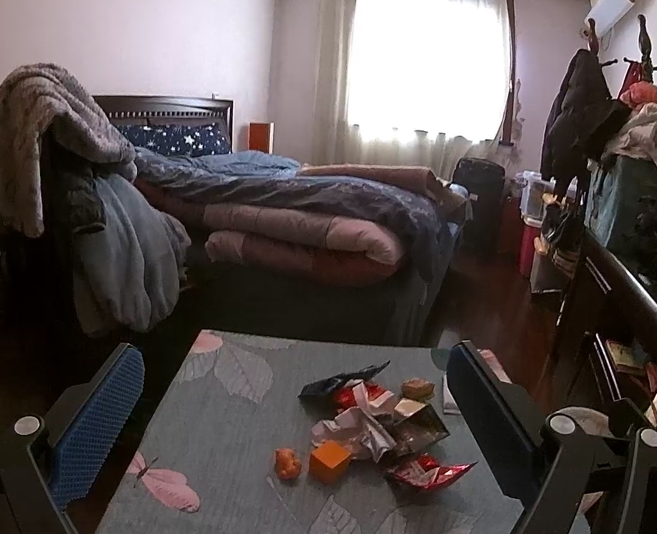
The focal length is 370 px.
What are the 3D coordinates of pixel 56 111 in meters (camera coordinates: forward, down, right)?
(0.495, -0.277, -0.490)

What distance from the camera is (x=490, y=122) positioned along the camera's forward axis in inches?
112.49

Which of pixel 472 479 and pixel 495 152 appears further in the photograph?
pixel 495 152

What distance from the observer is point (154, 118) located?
2.295 meters

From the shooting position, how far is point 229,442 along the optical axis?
437 millimetres

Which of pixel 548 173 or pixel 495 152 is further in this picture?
pixel 495 152

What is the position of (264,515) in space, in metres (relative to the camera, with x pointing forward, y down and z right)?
(0.340, 0.277, -0.062)

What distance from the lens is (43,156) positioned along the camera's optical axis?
552 mm

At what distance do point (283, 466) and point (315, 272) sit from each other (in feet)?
1.852

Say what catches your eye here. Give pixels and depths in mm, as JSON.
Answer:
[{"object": "bed", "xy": [299, 210], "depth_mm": 946}, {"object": "dark wrapper", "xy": [341, 378], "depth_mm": 518}, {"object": "orange box", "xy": [330, 459], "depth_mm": 395}, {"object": "floral cloth", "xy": [238, 519], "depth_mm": 329}]

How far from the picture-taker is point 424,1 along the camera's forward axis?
8.789ft

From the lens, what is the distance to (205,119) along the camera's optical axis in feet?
9.172

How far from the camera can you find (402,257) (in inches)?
34.64

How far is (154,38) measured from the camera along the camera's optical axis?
6.932 ft

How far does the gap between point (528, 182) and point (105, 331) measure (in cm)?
265.7

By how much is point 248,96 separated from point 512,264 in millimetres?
2856

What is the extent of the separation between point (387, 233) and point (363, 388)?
0.443 metres

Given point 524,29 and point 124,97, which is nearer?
point 124,97
